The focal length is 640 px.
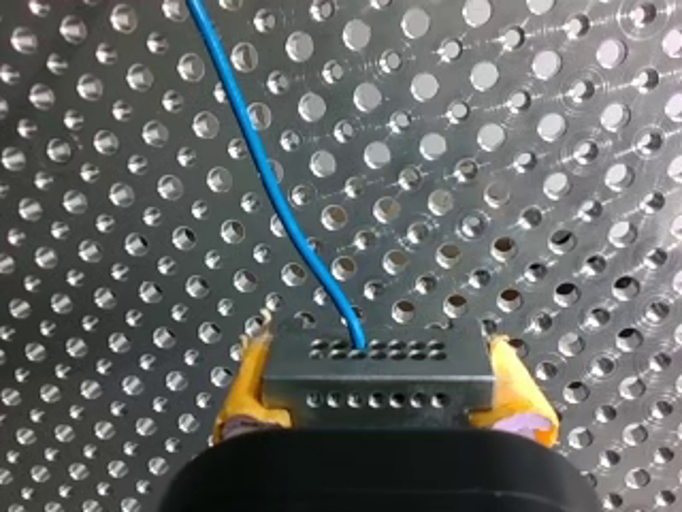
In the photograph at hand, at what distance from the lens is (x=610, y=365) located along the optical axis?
23.6cm

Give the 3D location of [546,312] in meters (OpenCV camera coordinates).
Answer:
(0.076, 0.021, 0.234)

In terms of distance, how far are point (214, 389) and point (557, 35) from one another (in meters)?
0.187

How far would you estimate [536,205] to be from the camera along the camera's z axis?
22.3 centimetres

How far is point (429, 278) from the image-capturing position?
0.791 feet

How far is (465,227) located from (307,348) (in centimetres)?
12.5

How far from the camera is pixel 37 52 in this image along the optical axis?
240 mm

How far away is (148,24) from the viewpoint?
0.230 meters

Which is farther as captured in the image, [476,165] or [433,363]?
[476,165]

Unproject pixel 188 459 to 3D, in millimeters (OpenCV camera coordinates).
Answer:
(-67, 89, 283)

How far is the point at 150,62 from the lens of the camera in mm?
233

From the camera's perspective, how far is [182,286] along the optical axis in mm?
258

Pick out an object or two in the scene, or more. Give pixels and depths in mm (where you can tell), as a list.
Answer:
- thin blue cable [256, 161]
- perforated metal table [604, 161]: 215 mm
- grey rectangular connector block [378, 382]: 111 mm

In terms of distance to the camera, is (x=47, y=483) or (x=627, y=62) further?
(x=47, y=483)

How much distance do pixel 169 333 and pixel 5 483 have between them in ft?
0.396

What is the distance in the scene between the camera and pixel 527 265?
23.0 centimetres

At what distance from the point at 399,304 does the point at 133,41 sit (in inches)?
5.30

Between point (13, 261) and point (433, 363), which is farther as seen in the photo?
point (13, 261)
